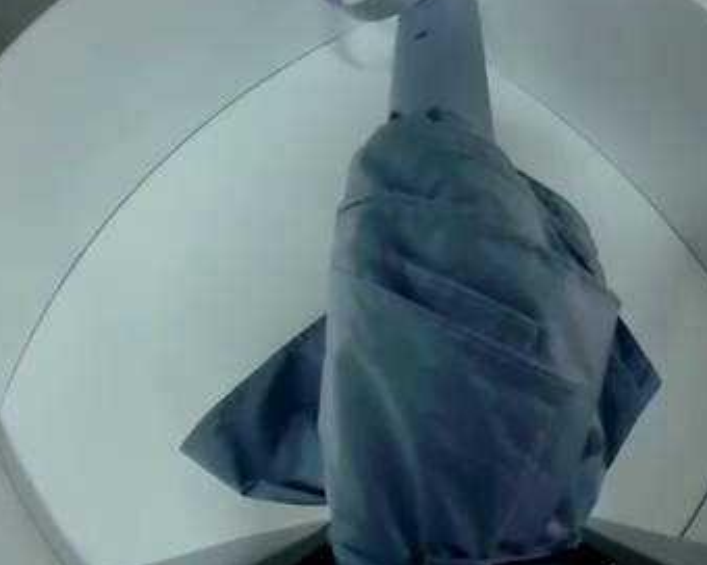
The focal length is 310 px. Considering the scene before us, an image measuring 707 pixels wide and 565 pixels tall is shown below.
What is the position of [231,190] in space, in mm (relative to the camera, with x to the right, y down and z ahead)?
(-135, -104, 366)

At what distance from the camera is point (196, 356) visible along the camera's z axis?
325mm

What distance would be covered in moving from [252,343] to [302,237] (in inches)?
4.52

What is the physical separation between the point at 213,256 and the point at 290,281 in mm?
94

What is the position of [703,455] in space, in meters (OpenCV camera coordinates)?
(0.414, 0.186, 0.184)

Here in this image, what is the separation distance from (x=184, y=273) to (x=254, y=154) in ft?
0.487

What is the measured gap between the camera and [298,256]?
330 mm

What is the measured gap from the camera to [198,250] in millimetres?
354

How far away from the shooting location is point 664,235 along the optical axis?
0.922 feet

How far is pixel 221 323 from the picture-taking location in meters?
0.328

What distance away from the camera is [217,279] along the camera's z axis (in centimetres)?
34.1

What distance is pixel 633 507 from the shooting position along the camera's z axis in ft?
0.625

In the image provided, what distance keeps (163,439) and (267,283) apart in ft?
0.674

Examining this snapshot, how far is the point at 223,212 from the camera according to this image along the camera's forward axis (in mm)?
360

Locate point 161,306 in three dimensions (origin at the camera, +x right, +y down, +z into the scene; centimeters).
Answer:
(-21.2, 1.7, 34.6)

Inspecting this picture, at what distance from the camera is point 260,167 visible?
0.366 meters
